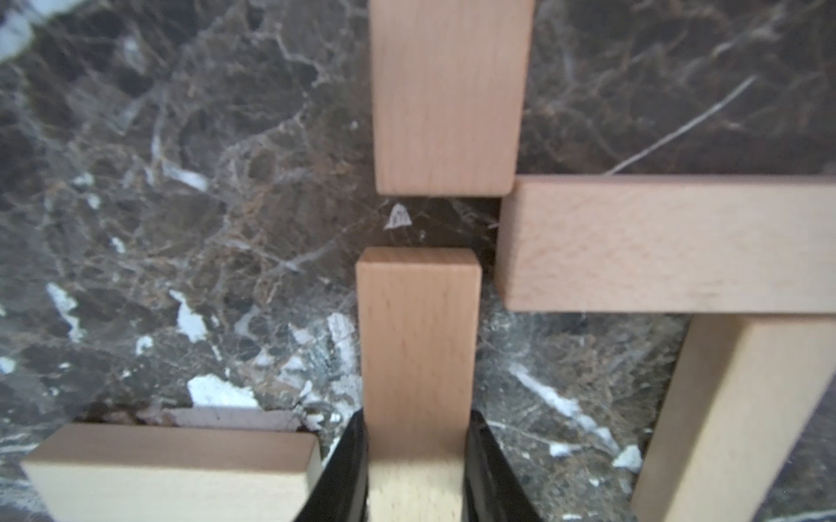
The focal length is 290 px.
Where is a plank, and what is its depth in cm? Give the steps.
Location: (448, 48)
Endpoints: (373, 98), (523, 98)
Size in the image = 523 - 373 = 150 px
Actual size ≈ 2.8 cm
Distance from the camera = focal length · actual size / size in the image = 290 · 2.8 / 150 = 5.4 cm
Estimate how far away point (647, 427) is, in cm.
10.5
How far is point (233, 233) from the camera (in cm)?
8.0
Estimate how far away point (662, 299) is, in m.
0.07
